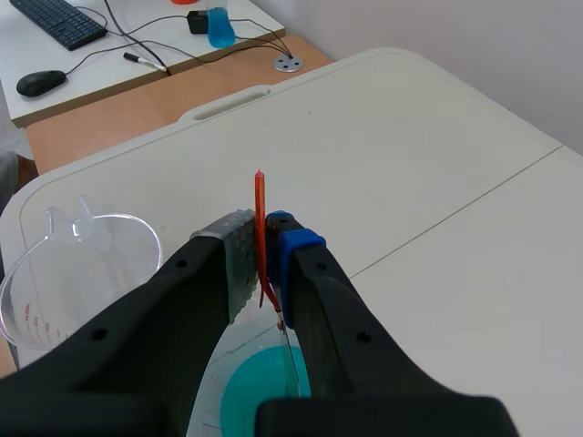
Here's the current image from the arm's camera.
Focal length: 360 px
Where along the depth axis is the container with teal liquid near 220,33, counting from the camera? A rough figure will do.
897 mm.
